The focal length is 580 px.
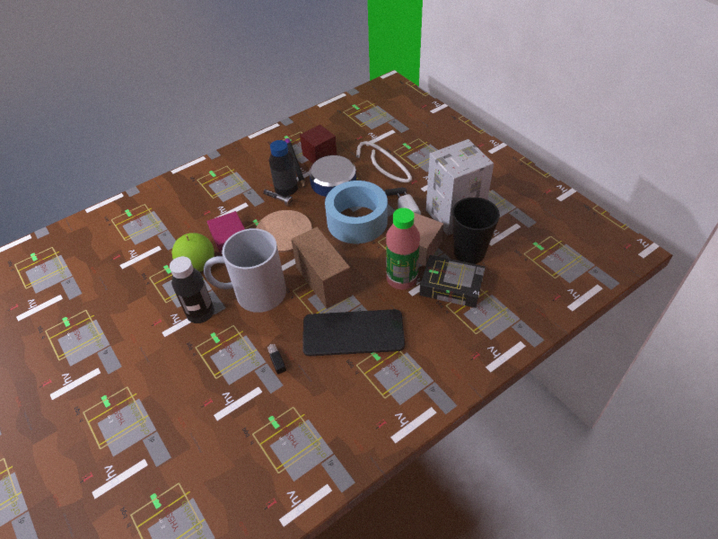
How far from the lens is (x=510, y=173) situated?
1080mm

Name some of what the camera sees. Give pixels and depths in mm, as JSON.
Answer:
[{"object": "mug", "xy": [256, 280], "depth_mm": 839}, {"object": "bolt", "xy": [285, 199], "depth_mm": 1033}, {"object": "bottle", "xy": [191, 290], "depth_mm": 830}]

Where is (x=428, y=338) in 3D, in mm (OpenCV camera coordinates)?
(102, 101, 854)

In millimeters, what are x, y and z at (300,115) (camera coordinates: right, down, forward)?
(-124, -325, 1225)

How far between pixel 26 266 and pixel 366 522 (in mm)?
947

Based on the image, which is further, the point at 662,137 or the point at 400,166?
the point at 400,166

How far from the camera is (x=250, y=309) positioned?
89.4 centimetres

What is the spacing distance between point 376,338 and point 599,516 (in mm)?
918

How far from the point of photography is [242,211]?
104.3cm

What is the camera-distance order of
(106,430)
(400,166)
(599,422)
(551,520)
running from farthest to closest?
1. (599,422)
2. (551,520)
3. (400,166)
4. (106,430)

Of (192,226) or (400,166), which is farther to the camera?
(400,166)

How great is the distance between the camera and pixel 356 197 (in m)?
1.022

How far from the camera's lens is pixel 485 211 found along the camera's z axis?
0.918m

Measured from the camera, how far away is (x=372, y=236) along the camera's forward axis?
0.979m

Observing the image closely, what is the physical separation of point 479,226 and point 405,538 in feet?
2.738

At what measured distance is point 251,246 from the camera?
0.893 meters

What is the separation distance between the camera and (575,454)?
149.2cm

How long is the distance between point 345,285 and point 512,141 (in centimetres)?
58.9
